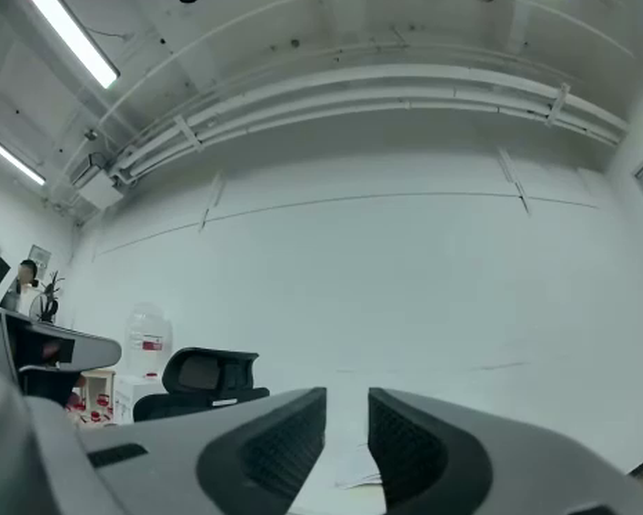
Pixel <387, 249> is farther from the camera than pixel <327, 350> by seven inches.
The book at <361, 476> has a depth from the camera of twenty-seven inches.
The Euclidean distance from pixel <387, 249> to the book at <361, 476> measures forty-nine inches.
